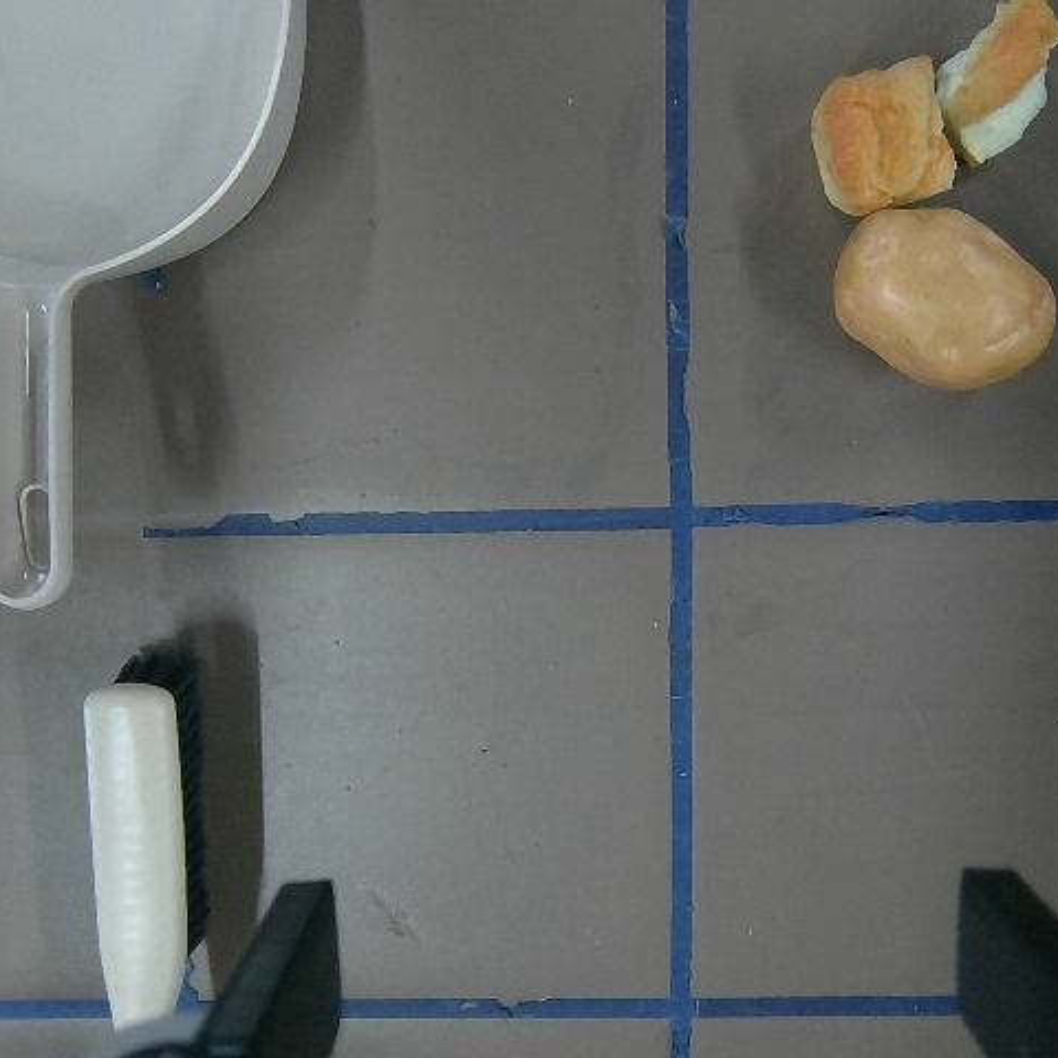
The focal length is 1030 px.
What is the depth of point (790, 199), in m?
0.454
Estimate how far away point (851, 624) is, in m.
0.474
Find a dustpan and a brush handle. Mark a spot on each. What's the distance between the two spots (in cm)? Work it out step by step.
Dustpan: at (54, 148), depth ≈ 45.9 cm
Brush handle: at (131, 717), depth ≈ 43.1 cm
Gap in the image plane ≈ 25.4 cm
Depth gap = 45.9 - 43.1 = 2.8 cm
Distance = √(gap in the image plane² + depth gap²) = √(25.4² + 2.8²) = 25.6 cm
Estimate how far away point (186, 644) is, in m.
0.483
